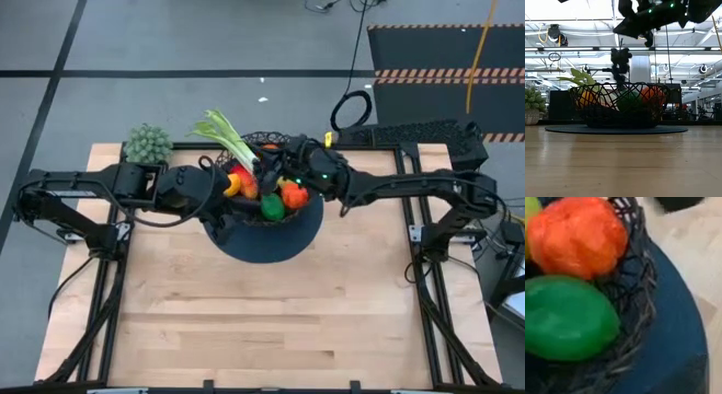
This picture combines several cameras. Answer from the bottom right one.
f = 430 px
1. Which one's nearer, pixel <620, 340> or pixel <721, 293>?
Pretty sure it's pixel <620, 340>.
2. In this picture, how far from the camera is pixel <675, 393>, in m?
Pixel <675, 393> sits about 0.081 meters away.
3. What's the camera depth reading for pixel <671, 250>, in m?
0.490 meters, roughly.
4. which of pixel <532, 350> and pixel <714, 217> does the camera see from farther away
I think pixel <714, 217>.
